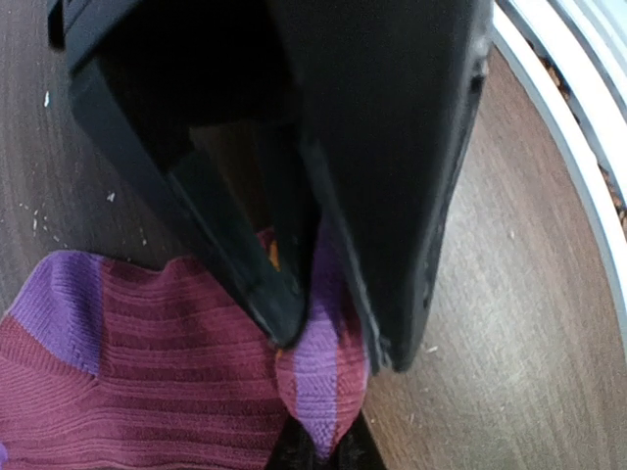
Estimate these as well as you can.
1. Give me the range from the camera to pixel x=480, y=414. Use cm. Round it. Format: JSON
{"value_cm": 9}
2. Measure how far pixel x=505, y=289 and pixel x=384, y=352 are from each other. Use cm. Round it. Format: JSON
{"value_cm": 6}
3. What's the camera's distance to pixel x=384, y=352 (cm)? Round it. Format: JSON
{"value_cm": 6}
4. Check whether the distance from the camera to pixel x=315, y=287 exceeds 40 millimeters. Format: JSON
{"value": true}
